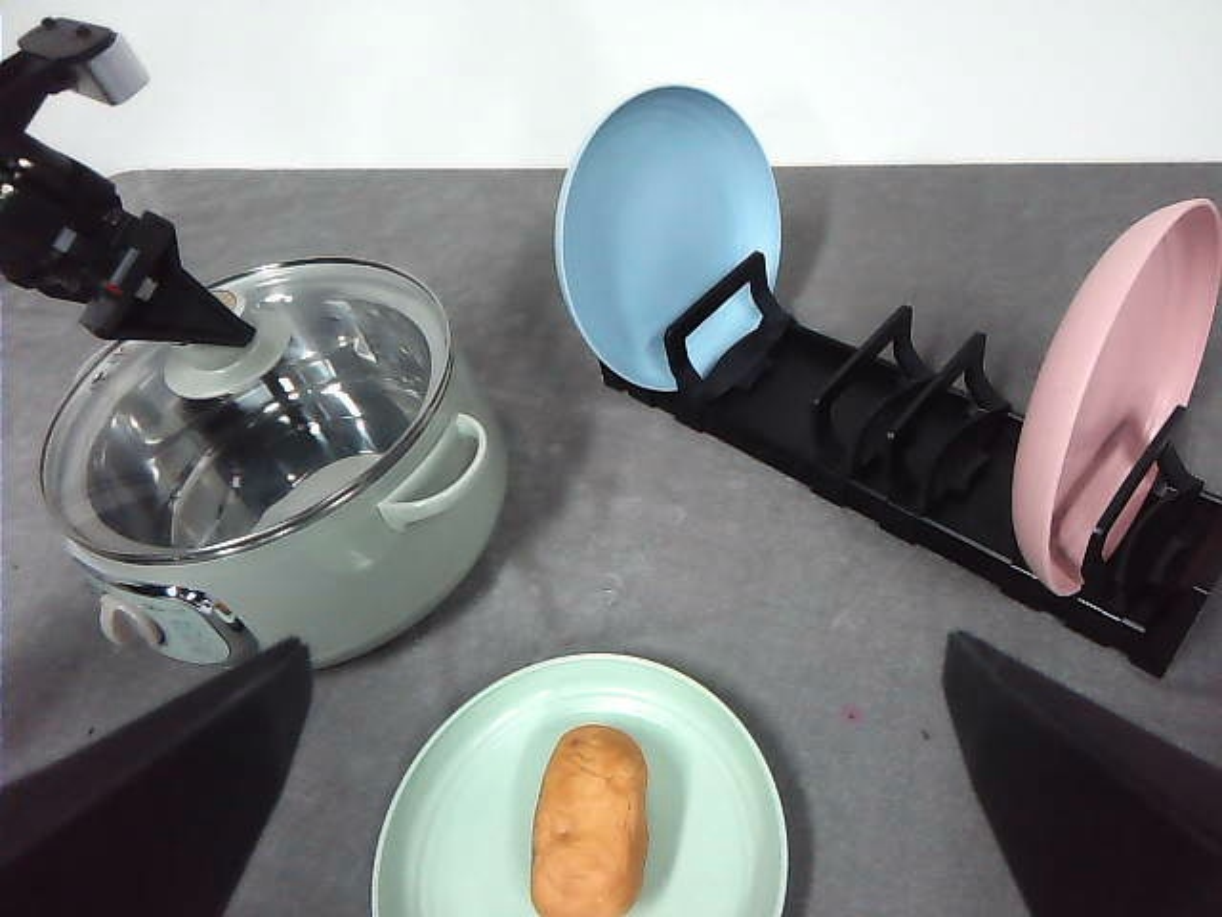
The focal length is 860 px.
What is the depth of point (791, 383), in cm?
61.8
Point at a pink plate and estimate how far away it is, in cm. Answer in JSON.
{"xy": [1127, 383], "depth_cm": 48.5}
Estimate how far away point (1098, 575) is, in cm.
45.4
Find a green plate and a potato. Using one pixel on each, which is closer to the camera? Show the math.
Green plate: at (459, 822), depth ≈ 44.6 cm
Potato: at (589, 812), depth ≈ 39.3 cm
Compare the depths: 39.3 < 44.6
Answer: potato
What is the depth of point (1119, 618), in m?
0.450
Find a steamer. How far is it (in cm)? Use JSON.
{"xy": [382, 554], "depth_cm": 46.8}
